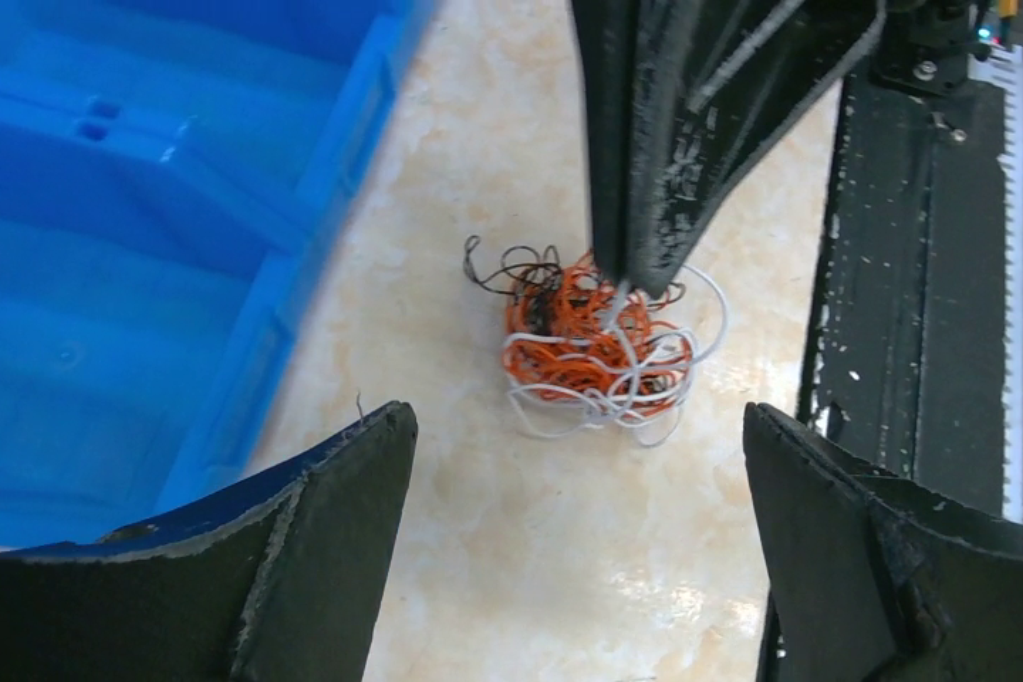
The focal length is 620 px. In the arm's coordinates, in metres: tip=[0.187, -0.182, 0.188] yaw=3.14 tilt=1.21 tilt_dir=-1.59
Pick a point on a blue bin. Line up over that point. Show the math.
Blue bin: pixel (175, 120)
Where the gripper would land: (561, 493)
Gap right in the image ≈ -0.155 m
Gap up in the image ≈ 0.129 m
Image right, in the arm's axes = (cos(yaw), sin(yaw)) = (cos(3.14), sin(3.14)) = (-1.000, 0.002)
Image up, in the arm's axes = (-sin(yaw), cos(yaw)) = (-0.002, -1.000)
Move = gap right × image right + gap up × image up = -0.155 × (-1.000, 0.002) + 0.129 × (-0.002, -1.000) = (0.155, -0.129) m
Goal = tip + move = (0.187, -0.182) + (0.155, -0.129) = (0.342, -0.311) m
Distance to move = √(0.155² + (-0.129)²) = 0.202 m
Already lined up (within 0.02 m)? 0.202 ≥ 0.02, so no
